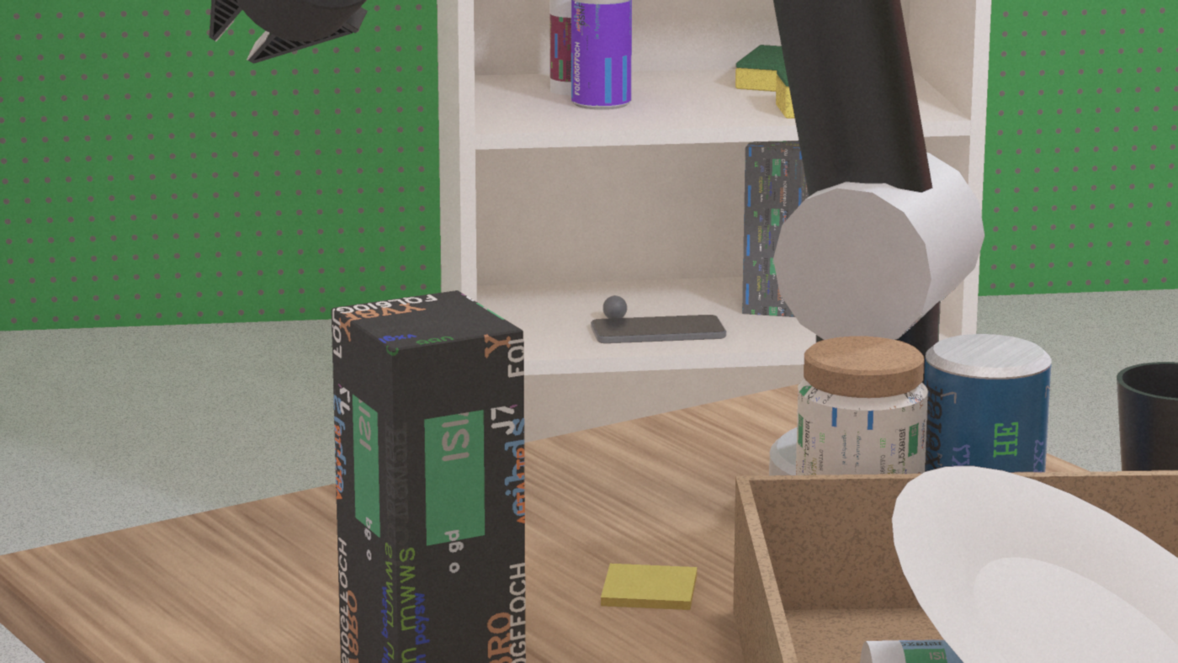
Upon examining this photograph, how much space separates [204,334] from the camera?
157.72 inches

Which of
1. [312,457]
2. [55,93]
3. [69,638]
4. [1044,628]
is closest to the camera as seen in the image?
[1044,628]

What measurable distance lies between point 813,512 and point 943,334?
170.7 cm

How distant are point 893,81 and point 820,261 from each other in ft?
0.34

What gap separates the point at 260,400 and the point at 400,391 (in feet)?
8.12

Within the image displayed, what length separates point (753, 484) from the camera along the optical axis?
56.41 inches

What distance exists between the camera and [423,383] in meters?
1.28

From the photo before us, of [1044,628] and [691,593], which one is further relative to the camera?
[691,593]

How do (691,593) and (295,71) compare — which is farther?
(295,71)

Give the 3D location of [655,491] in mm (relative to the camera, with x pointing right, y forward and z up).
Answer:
(39, 1628, -93)

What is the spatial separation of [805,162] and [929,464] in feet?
0.59

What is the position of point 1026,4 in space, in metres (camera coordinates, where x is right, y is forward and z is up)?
(0.633, 4.068, 0.473)

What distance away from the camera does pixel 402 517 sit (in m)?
1.29

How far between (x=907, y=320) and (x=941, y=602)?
327 mm

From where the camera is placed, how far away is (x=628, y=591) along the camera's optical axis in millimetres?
1472

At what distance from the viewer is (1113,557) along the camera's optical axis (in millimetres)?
1334

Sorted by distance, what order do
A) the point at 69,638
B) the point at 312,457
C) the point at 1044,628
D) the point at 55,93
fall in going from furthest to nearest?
the point at 55,93 → the point at 312,457 → the point at 69,638 → the point at 1044,628

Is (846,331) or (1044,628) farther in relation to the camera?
(846,331)

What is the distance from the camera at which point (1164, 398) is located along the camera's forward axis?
4.925ft

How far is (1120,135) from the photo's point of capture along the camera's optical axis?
4.15 metres

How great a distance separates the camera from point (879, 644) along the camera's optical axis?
127.6 cm

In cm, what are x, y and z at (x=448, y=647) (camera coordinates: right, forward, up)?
(-6.6, 132.5, -14.9)

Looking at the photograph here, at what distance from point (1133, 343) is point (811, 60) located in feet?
8.37
